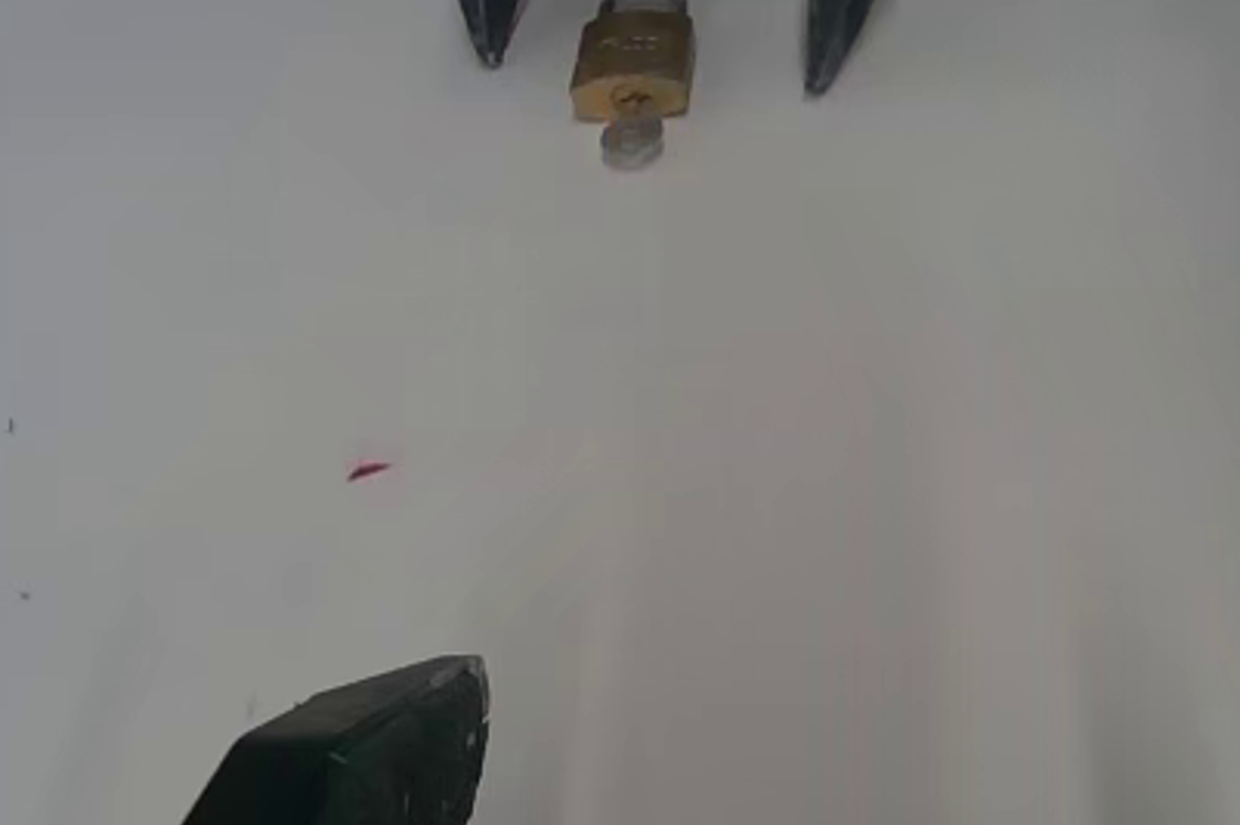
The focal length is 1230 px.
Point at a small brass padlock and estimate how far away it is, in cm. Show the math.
Position in the image: (638, 50)
Edges: (576, 58), (691, 85)
Apparent span = √((691 - 576)² + (85 - 58)²) = 118 px
Real span ≈ 2.4 cm
Distance from the camera = focal length × real span / apparent span = 1230 × 2.4 / 118 = 25.0 cm
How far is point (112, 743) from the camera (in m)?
0.18
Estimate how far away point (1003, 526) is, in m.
0.19
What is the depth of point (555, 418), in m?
0.21
